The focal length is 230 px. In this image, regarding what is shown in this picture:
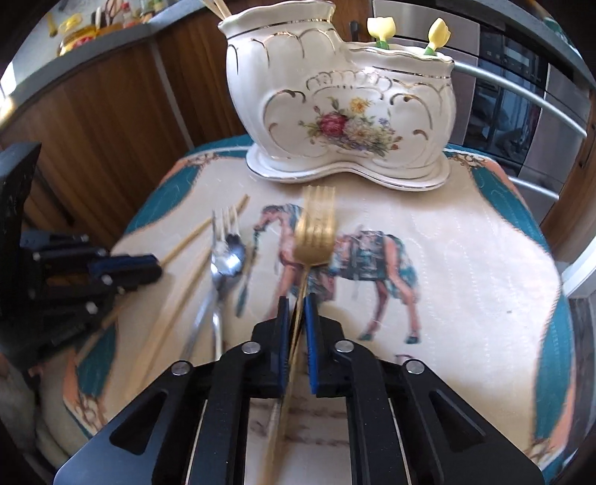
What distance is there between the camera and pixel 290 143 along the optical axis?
155 millimetres

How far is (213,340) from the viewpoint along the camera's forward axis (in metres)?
0.12

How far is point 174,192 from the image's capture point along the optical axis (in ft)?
0.72

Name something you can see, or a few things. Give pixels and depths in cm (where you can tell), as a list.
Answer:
- oven (522,93)
- white ceramic utensil holder (343,97): 12.2 cm
- gold fork (317,231): 13.8 cm
- quilted horse-print mat (465,261): 12.9 cm

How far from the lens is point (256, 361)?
0.243 ft

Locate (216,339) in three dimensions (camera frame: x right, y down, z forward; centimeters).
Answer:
(-4.9, 5.6, 12.4)

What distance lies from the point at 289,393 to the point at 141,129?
54.9 centimetres

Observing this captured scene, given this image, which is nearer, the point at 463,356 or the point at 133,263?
the point at 463,356

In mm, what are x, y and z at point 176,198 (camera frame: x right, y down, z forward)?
(-129, -51, 214)

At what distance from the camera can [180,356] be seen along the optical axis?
0.389 feet

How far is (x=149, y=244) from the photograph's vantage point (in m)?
0.18

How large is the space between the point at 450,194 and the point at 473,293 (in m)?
0.09

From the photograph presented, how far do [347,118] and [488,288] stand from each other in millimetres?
149

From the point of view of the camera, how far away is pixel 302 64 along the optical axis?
106 millimetres

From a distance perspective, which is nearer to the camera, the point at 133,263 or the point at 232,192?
the point at 133,263

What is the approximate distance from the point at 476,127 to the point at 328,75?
43.2 centimetres

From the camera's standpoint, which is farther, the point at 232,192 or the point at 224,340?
the point at 232,192

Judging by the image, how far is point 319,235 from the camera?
0.450ft
